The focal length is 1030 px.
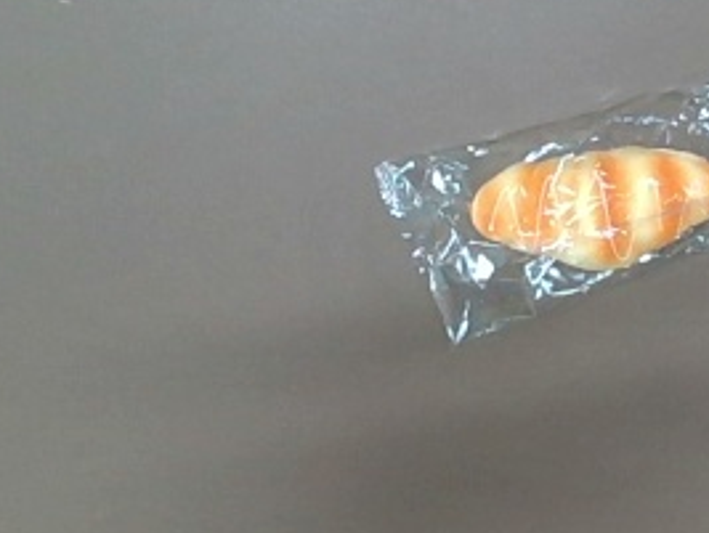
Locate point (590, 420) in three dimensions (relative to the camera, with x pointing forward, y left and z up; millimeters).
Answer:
(573, -134, -88)

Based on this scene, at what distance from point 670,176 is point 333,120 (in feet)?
0.595

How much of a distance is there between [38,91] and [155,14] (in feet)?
0.248

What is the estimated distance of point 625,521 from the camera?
1.908 feet

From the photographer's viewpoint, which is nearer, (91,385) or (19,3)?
(19,3)

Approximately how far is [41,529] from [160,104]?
0.847ft

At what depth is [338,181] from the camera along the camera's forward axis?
56.6 centimetres

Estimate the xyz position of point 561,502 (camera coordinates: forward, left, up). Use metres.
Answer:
(0.585, -0.120, -0.137)

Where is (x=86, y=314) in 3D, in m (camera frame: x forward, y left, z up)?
(0.600, 0.145, -0.027)

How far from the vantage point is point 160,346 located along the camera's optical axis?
0.598m

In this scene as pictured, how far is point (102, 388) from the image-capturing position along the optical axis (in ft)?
1.993

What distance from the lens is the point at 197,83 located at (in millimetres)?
565

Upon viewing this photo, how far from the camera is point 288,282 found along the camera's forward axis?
1.906ft

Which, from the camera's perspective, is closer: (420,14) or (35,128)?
(420,14)

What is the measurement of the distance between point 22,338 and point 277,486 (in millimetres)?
164

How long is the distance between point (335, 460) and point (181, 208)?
166 millimetres

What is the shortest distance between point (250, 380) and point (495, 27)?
23.8 cm

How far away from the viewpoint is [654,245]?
1.754ft

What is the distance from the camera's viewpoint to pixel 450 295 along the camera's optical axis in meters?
0.567

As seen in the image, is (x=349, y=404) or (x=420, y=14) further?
(x=349, y=404)

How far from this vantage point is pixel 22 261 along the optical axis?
598 mm
